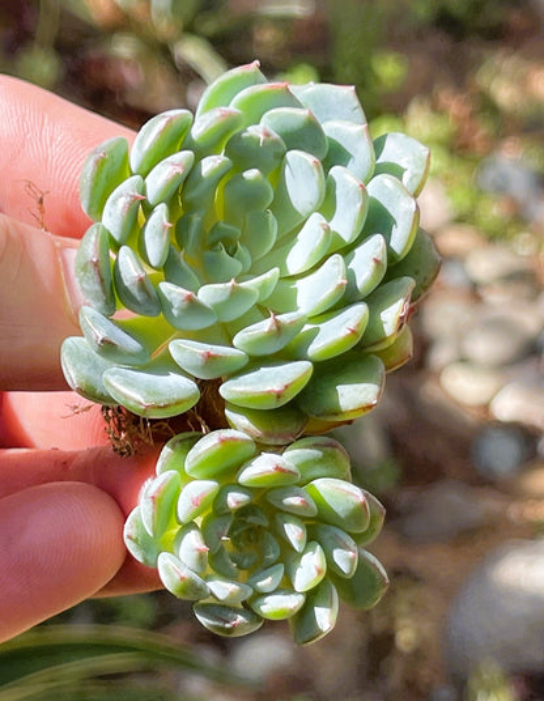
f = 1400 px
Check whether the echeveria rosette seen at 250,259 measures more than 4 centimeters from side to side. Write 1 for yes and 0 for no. 1
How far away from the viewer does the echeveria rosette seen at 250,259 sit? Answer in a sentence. It's 21.5 centimeters away.
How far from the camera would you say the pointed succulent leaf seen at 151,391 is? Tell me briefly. Around 20.0 centimeters.
